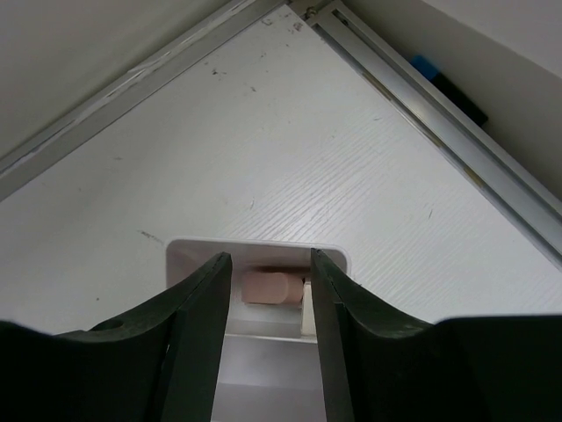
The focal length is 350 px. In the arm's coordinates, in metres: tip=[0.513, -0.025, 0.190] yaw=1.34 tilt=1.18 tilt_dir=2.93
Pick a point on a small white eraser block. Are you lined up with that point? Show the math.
Small white eraser block: pixel (307, 324)
Going straight down, the gripper lands at: (281, 283)
Gap right in the picture ~ 0.016 m
Gap up in the picture ~ -0.028 m
Picture right, in the arm's axes = (cos(yaw), sin(yaw)) = (cos(1.34), sin(1.34)) = (0.229, 0.973)
Picture up, in the arm's axes = (-sin(yaw), cos(yaw)) = (-0.973, 0.229)
Move = gap right * picture right + gap up * picture up = 0.016 * (0.229, 0.973) + (-0.028) * (-0.973, 0.229) = (0.031, 0.009) m
Target = tip + move = (0.513, -0.025) + (0.031, 0.009) = (0.544, -0.016) m
Distance to move = sqrt(0.031**2 + 0.009**2) = 0.032 m
Lined up (within 0.02 m)? 0.032 >= 0.02, so no
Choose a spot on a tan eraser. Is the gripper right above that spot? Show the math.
Tan eraser: pixel (262, 287)
Going straight down, the gripper lands at: (281, 283)
Gap right in the picture ~ -0.015 m
Gap up in the picture ~ -0.001 m
Picture right, in the arm's axes = (cos(yaw), sin(yaw)) = (cos(1.34), sin(1.34)) = (0.229, 0.973)
Picture up, in the arm's axes = (-sin(yaw), cos(yaw)) = (-0.973, 0.229)
Move = gap right * picture right + gap up * picture up = -0.015 * (0.229, 0.973) + (-0.001) * (-0.973, 0.229) = (-0.002, -0.015) m
Target = tip + move = (0.513, -0.025) + (-0.002, -0.015) = (0.511, -0.040) m
Distance to move = sqrt((-0.002)**2 + (-0.015)**2) = 0.015 m
Lined up (within 0.02 m)? 0.015 < 0.02, so yes
